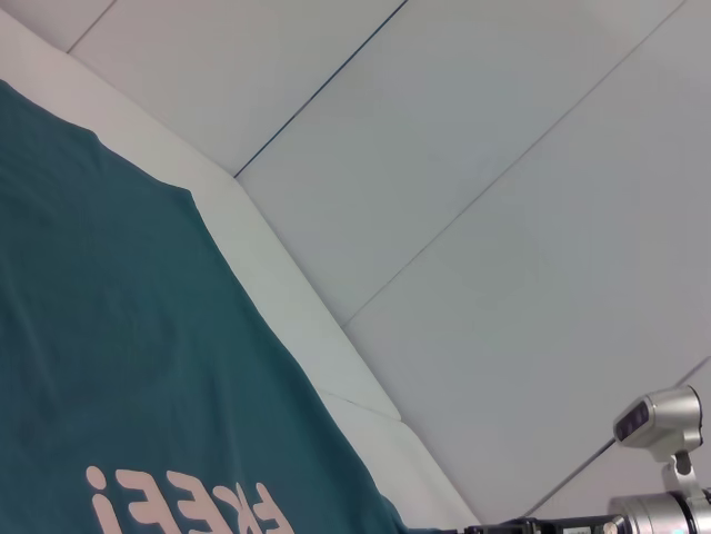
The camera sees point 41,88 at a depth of 73.8 centimeters.
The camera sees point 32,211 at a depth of 50.3 centimeters.
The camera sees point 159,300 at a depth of 56.5 centimeters.
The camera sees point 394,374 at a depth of 97.8 centimeters.
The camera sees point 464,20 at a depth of 107.8 centimeters.
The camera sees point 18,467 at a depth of 30.5 centimeters.
